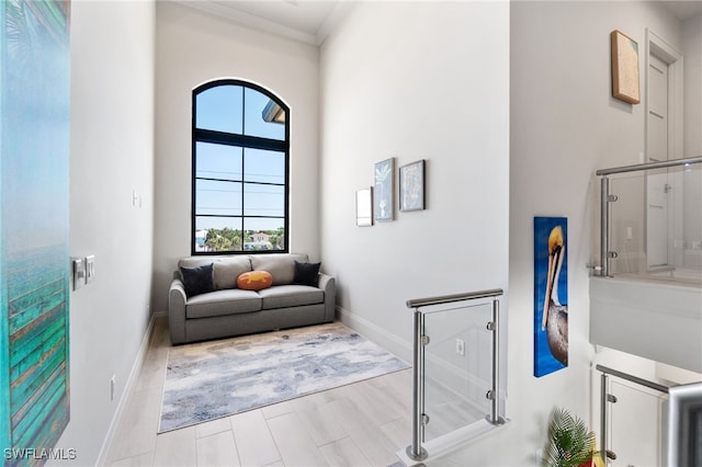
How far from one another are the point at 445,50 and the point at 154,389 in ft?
12.2

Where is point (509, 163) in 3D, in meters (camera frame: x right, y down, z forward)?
(1.09, -0.48, 2.16)

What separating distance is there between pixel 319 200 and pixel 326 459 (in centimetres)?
392

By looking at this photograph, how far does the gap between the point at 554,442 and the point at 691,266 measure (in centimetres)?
168

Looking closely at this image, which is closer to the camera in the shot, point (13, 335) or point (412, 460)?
point (13, 335)

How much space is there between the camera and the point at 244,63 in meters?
4.80

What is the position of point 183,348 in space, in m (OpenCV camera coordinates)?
(-1.84, 1.26, 3.46)

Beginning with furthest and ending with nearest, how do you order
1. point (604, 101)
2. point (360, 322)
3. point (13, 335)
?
1. point (360, 322)
2. point (604, 101)
3. point (13, 335)

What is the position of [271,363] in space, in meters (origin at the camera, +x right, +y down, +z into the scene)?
(-0.77, 1.26, 3.05)

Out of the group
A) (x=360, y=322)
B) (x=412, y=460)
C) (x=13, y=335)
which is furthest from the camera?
(x=360, y=322)

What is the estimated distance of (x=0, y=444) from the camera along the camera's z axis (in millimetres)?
707

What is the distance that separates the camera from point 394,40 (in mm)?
3383

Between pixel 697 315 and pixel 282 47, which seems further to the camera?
pixel 282 47

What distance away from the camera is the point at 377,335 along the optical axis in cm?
356

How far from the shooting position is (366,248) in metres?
3.87

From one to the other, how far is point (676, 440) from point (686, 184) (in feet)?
10.5

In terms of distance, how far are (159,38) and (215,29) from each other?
0.78 m

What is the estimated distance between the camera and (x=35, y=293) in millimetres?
907

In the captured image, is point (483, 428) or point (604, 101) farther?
point (604, 101)

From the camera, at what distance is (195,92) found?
4613 mm

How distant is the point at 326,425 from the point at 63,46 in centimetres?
234

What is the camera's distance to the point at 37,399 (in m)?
0.90

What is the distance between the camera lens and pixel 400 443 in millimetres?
1954
